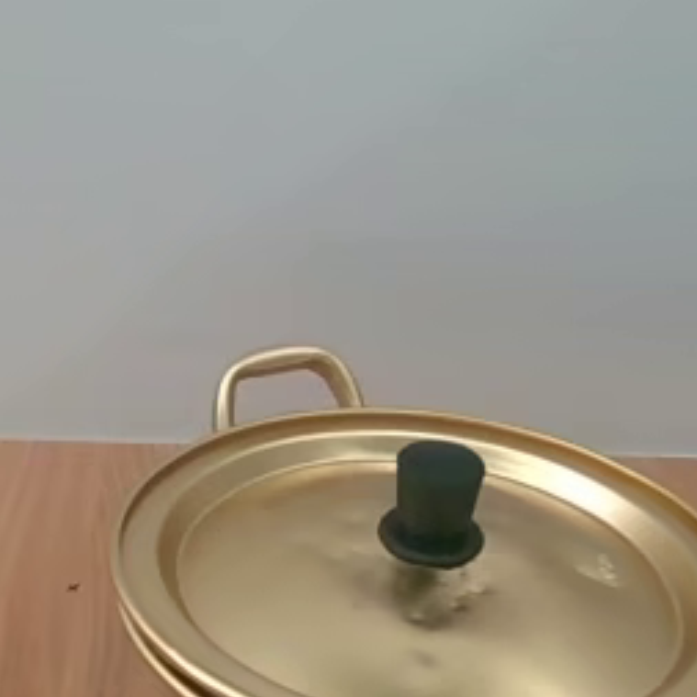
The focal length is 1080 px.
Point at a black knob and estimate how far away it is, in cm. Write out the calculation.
Location: (425, 530)
Edge pixels: (431, 442), (431, 566)
Span in the image = 566 - 442 = 124 px
Actual span ≈ 3.2 cm
Distance from the camera = focal length × actual span / span in the image = 1080 × 3.2 / 124 = 27.9 cm
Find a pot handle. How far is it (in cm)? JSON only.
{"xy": [279, 359], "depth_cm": 36.0}
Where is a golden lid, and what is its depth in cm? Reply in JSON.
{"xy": [596, 626], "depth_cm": 26.5}
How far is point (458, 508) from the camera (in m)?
0.273
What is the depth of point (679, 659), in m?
0.258
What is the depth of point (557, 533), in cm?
30.4
